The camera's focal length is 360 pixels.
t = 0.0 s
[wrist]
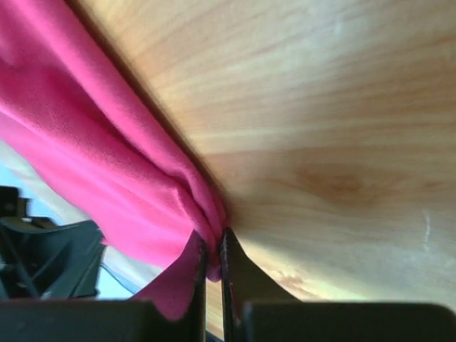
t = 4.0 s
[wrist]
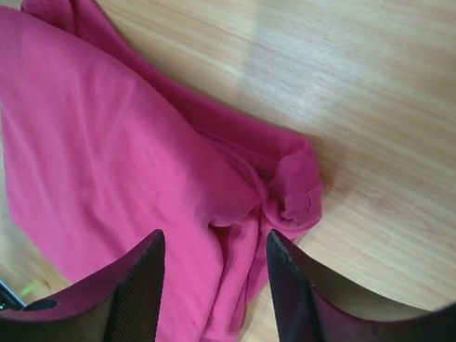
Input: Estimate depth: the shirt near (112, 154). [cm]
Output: 19.7
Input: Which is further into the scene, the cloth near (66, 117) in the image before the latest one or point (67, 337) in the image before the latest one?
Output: cloth near (66, 117) in the image before the latest one
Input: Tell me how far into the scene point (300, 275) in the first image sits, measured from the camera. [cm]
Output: 13.6
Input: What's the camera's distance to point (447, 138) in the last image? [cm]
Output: 13.5
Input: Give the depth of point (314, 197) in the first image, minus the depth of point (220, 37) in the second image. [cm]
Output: -7.6
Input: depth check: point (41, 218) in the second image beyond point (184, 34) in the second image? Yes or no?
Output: Yes.
